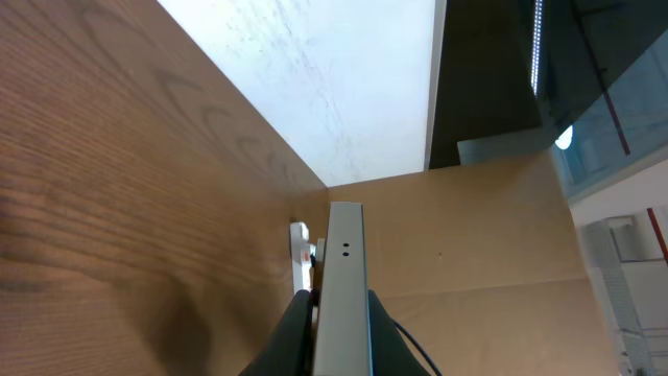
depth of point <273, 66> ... 57.9 centimetres
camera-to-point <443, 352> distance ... 101.9 centimetres
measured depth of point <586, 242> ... 307.5 centimetres
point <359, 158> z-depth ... 103.0 centimetres
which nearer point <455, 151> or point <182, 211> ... point <182, 211>
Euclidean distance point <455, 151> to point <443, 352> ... 62.7 centimetres
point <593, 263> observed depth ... 304.6 centimetres
